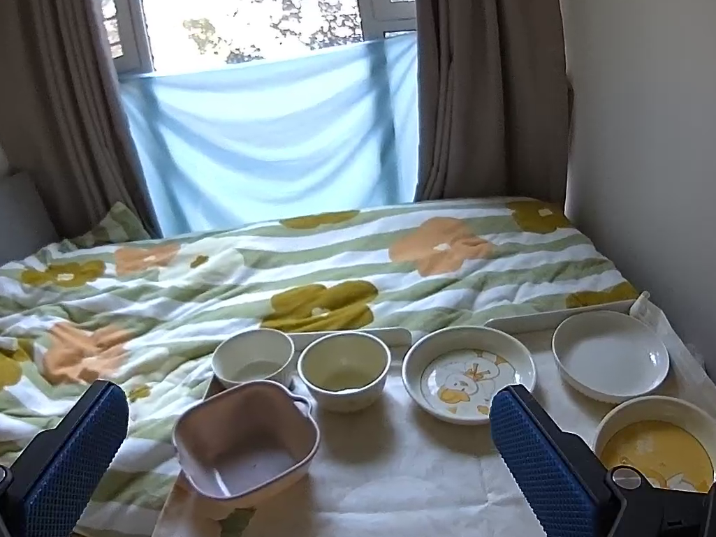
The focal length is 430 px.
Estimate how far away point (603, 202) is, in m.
1.131
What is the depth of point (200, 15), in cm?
141.9
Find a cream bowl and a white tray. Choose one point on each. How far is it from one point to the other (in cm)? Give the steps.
Cream bowl: pixel (345, 371), depth ≈ 56.1 cm
White tray: pixel (555, 319), depth ≈ 56.1 cm
Offset in the image plane ≈ 32.2 cm
Depth offset = 56.1 - 56.1 = 0.0 cm
Total distance = √(offset in the image plane² + depth offset²) = √(32.2² + 0.0²) = 32.2 cm
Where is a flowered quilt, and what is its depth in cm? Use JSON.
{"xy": [240, 283], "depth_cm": 119.0}
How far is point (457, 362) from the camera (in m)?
0.560
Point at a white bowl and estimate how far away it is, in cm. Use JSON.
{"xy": [253, 357], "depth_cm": 60.1}
